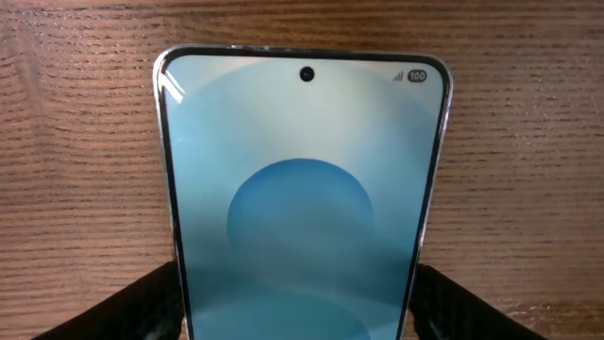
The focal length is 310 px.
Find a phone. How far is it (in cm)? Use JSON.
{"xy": [303, 128], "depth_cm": 7.5}
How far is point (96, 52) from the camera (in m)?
0.076
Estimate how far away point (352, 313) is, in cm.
9.4
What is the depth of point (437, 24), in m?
0.079
